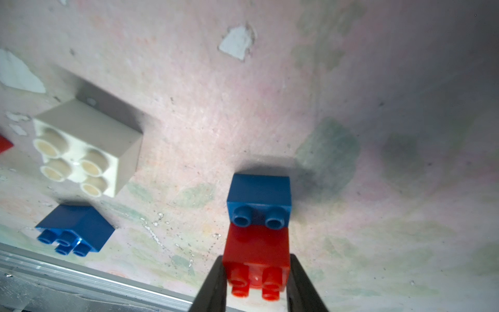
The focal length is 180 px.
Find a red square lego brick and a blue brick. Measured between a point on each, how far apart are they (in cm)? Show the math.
Red square lego brick: pixel (255, 260), depth ~ 8.2 cm
Blue brick: pixel (258, 199), depth ~ 8.6 cm
Difference across the image ~ 2.6 cm
Depth difference = 8.6 - 8.2 = 0.4 cm
Distance = sqrt(difference across the image**2 + depth difference**2) = sqrt(2.6**2 + 0.4**2) = 2.6 cm
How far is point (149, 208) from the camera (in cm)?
13.2
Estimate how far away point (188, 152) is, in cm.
9.6
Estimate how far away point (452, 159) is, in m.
0.08
